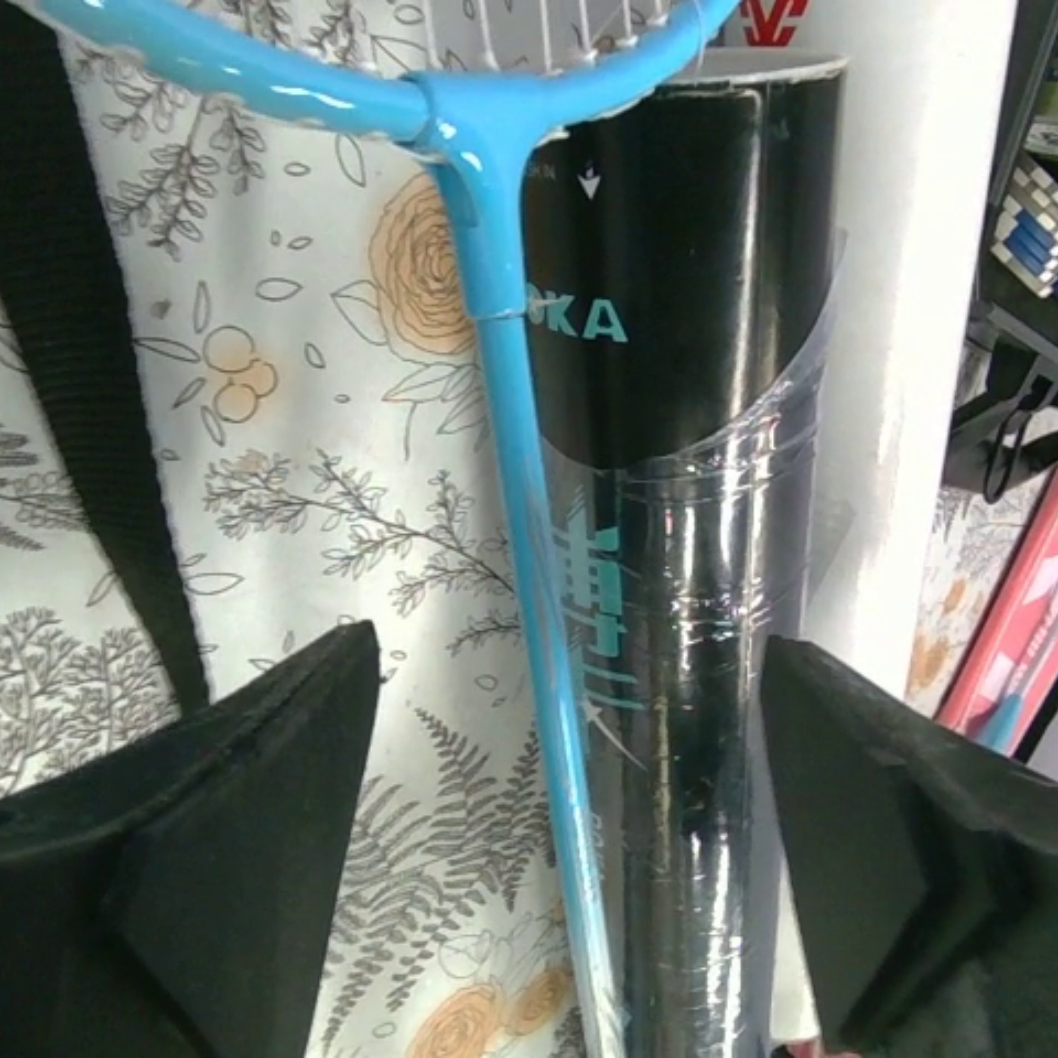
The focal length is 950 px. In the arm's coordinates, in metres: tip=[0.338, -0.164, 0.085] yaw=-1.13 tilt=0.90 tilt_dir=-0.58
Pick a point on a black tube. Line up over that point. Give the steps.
Black tube: pixel (708, 552)
Where the gripper would land: (312, 519)
Gap right in the picture: about 0.057 m
Gap up in the picture: about -0.008 m
Picture right, in the arm's axes = (cos(yaw), sin(yaw)) = (cos(-1.13), sin(-1.13)) = (0.427, -0.904)
Picture up, in the arm's axes = (-sin(yaw), cos(yaw)) = (0.904, 0.427)
Move = gap right * picture right + gap up * picture up = 0.057 * (0.427, -0.904) + (-0.008) * (0.904, 0.427) = (0.017, -0.055) m
Goal = tip + move = (0.338, -0.164) + (0.017, -0.055) = (0.355, -0.219) m
Distance to move = sqrt(0.017^2 + (-0.055)^2) = 0.058 m
Lined up to begin with (within 0.02 m)? 0.058 >= 0.02, so no
